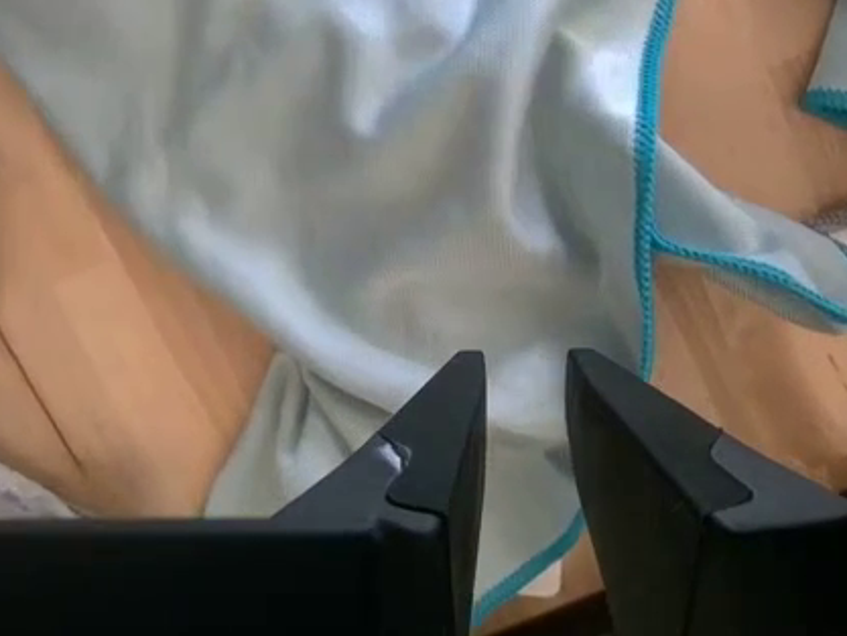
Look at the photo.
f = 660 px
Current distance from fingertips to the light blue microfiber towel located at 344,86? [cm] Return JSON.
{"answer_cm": 11.4}

